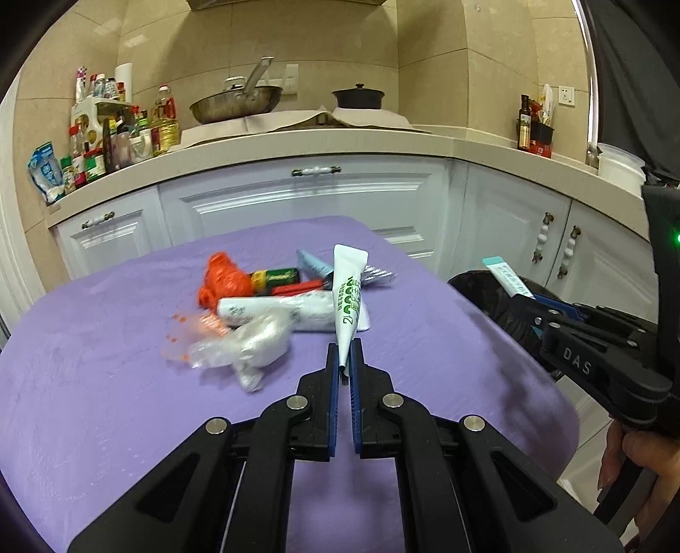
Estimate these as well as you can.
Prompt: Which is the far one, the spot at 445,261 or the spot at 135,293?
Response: the spot at 445,261

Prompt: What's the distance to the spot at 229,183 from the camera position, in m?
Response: approx. 0.526 m

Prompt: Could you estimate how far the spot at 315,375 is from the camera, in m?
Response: approx. 0.095 m

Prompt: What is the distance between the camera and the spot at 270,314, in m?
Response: approx. 0.196 m

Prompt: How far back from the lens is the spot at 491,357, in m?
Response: approx. 0.195 m

